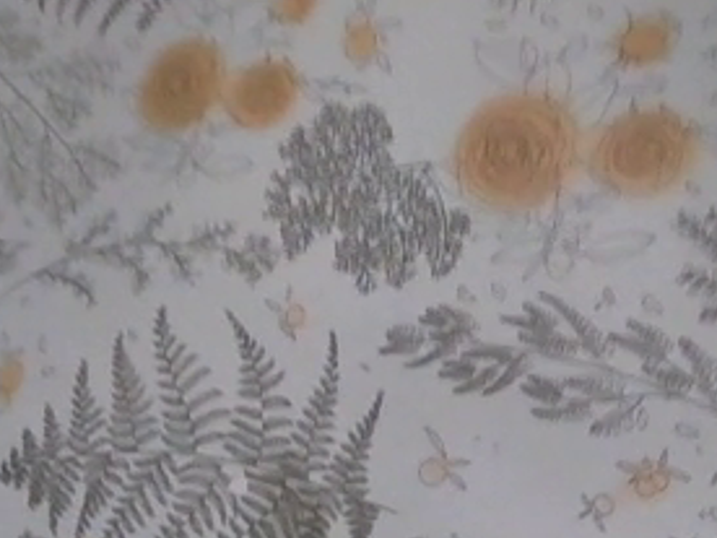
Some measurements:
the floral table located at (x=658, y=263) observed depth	29.3 cm
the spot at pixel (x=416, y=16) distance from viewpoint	36.0 cm
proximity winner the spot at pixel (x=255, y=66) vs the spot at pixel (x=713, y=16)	the spot at pixel (x=713, y=16)
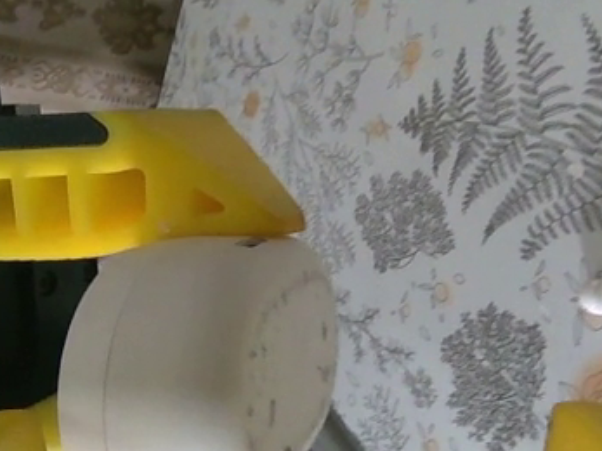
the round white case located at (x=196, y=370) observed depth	9.5 cm
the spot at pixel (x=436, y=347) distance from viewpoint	32.3 cm
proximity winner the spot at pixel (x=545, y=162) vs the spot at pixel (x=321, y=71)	the spot at pixel (x=545, y=162)
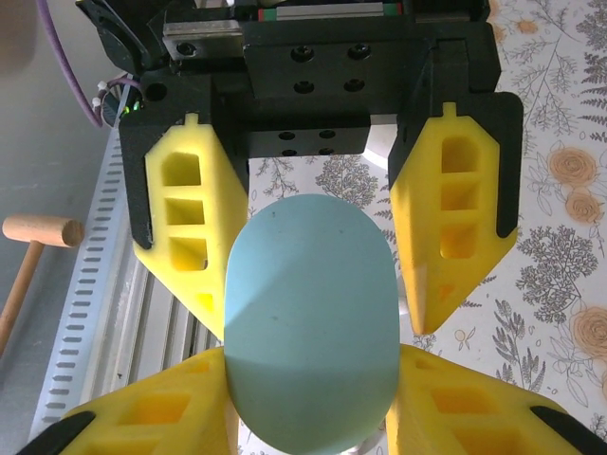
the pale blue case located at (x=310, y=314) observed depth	8.1 cm
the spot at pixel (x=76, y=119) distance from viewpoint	44.0 cm
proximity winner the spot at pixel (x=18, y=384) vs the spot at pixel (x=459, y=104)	the spot at pixel (x=459, y=104)
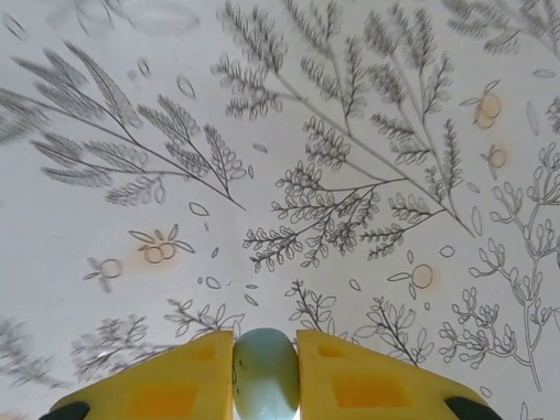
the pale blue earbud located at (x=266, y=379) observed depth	8.4 cm
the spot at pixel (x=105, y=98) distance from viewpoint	11.9 cm
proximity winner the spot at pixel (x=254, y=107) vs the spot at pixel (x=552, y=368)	the spot at pixel (x=254, y=107)
